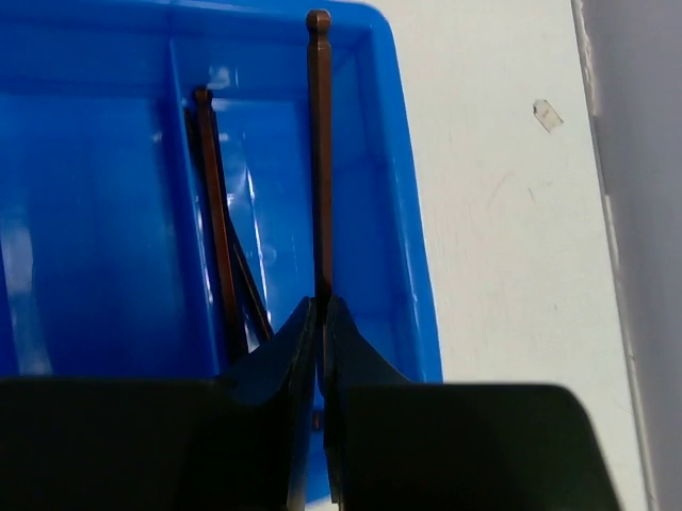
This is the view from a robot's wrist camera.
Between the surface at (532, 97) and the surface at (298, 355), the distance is 32.1 centimeters.
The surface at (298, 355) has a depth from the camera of 9.3 centimeters.
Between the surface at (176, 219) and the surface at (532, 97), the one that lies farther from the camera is the surface at (532, 97).
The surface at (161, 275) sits 21.1 centimeters from the camera.
